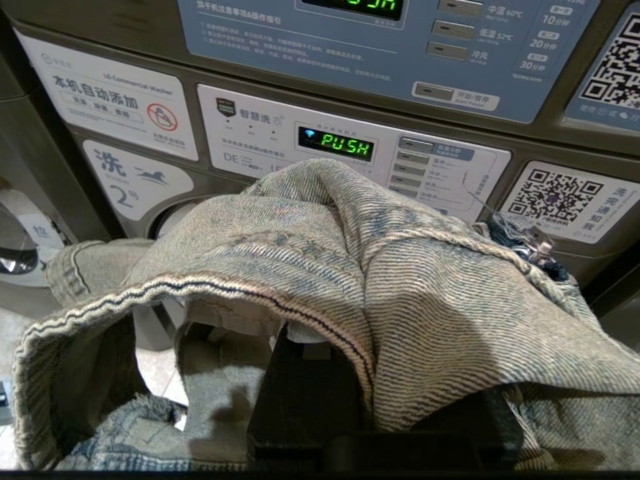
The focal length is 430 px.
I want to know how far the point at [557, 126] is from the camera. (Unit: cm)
32.7 centimetres
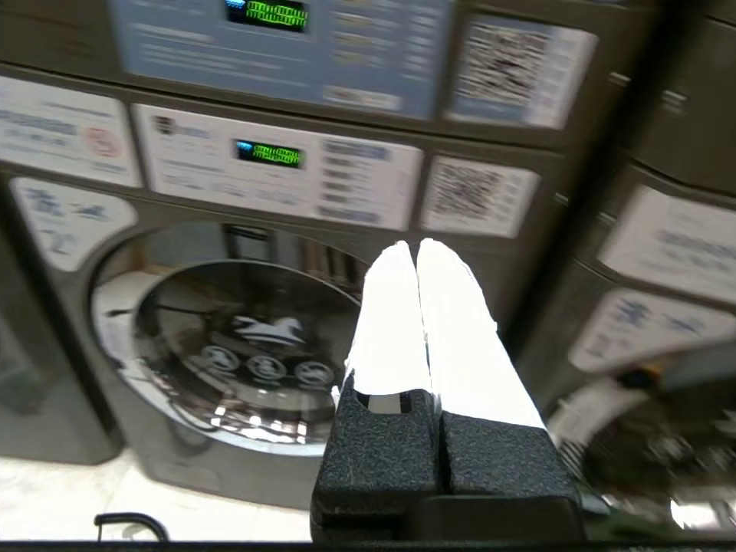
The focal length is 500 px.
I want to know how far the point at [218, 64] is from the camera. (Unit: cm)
44.2 centimetres
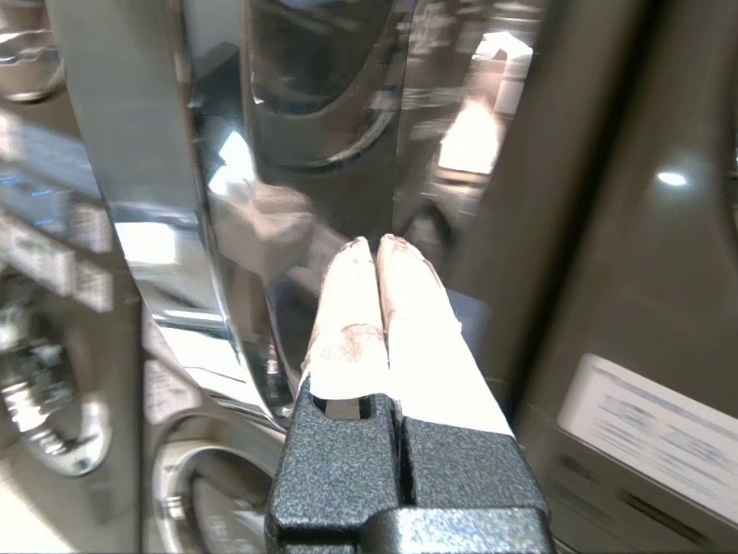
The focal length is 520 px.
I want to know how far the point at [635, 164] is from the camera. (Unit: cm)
48.0 centimetres
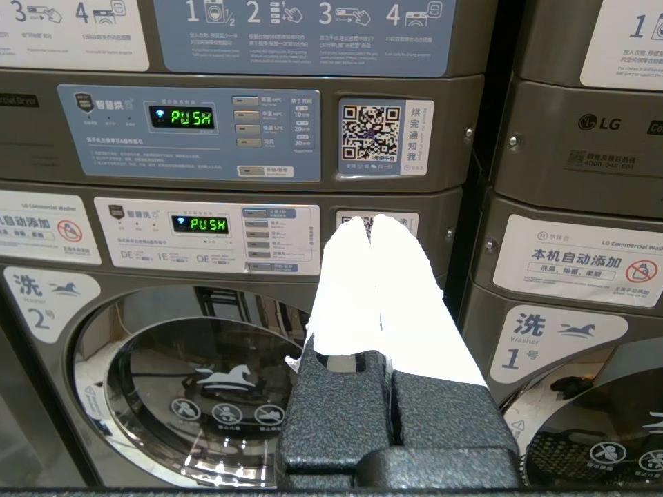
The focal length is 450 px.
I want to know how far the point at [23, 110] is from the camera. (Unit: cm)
49.0 centimetres
